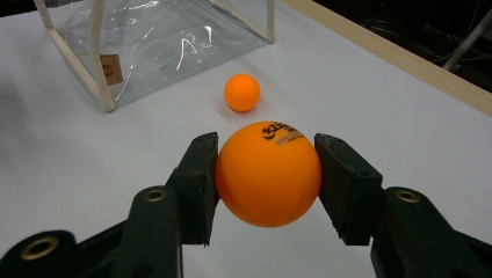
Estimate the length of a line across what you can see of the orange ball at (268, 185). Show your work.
True span ≈ 3.4 cm
Edges: (268, 121), (268, 226)
Span in pixels = 226 − 121 = 105 px
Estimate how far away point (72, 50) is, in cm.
33.1
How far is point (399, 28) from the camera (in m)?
1.58
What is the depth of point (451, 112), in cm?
30.3
